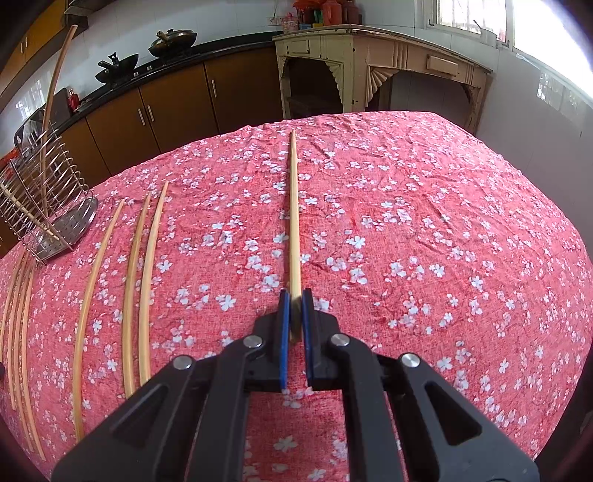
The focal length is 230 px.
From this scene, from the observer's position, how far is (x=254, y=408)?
0.09m

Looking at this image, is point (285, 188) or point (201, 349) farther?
point (285, 188)

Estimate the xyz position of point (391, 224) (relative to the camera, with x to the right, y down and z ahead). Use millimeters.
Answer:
(73, -13, 163)

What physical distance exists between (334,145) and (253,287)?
19.4cm

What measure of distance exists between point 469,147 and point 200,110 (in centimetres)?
123.6

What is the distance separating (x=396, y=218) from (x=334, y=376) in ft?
0.45

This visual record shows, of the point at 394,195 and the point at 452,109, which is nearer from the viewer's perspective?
the point at 394,195

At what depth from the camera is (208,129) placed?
44.20 inches

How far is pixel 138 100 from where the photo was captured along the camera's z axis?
808 mm

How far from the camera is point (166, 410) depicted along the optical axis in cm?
4.4

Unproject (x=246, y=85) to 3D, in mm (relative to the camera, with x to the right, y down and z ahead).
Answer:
(-270, -854, 1014)

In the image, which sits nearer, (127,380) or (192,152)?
(127,380)

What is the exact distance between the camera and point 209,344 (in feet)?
0.36

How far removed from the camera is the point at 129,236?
17.0 centimetres

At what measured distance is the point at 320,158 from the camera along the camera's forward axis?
9.05 inches

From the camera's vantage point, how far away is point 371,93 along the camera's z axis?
524 millimetres

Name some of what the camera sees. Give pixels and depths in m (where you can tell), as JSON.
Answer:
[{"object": "single chopstick", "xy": [293, 207], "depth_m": 0.176}, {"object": "worn cream sideboard", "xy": [370, 63], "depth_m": 0.446}, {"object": "tablecloth", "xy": [426, 241], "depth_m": 0.150}, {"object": "wire rack", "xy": [43, 197]}]

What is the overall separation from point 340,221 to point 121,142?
1.38 meters
